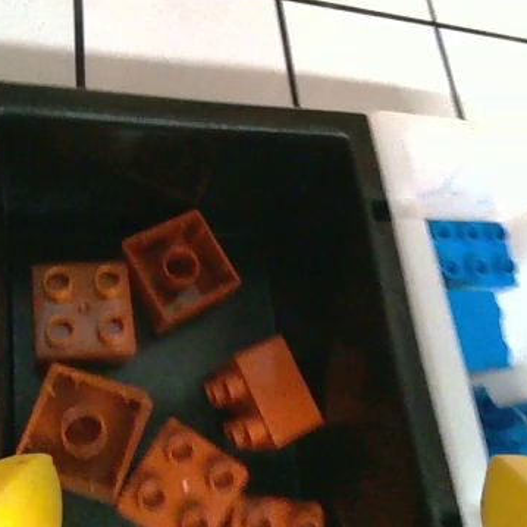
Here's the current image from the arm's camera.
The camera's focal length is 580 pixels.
**Question:** In an unaltered print of this photo, which half, right or left, should you tell a friend to check for the part of the black container at (x=62, y=172)?
**Answer:** left

**Question:** With x increasing rightward in the image, would sorting the list [the blue brick at (x=473, y=253), the orange lego at (x=179, y=496)] by ascending x leave it unchanged?
**Answer:** no

**Question:** In photo terms, if a rope tied to the black container at (x=62, y=172) is pulled rightwards, does the black container at (x=62, y=172) move toward the centre or away from the centre?
**Answer:** toward the centre

**Question:** If each object's y is its pixel distance from the top edge of the image, which is farther from zero, the orange-brown brick at (x=260, y=386) or the orange lego at (x=179, y=496)?
**Answer:** the orange lego

